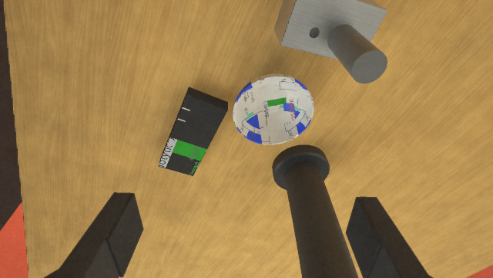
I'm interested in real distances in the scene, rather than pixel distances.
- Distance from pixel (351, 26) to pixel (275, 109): 5.6 in
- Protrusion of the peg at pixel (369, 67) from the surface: 2.6 in
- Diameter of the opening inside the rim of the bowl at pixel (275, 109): 3.7 in
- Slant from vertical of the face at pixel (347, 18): 90°
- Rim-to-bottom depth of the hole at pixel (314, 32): 0.4 in
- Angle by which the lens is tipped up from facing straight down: 39°
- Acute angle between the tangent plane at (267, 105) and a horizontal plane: 0°
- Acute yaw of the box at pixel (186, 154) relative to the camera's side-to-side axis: 64°
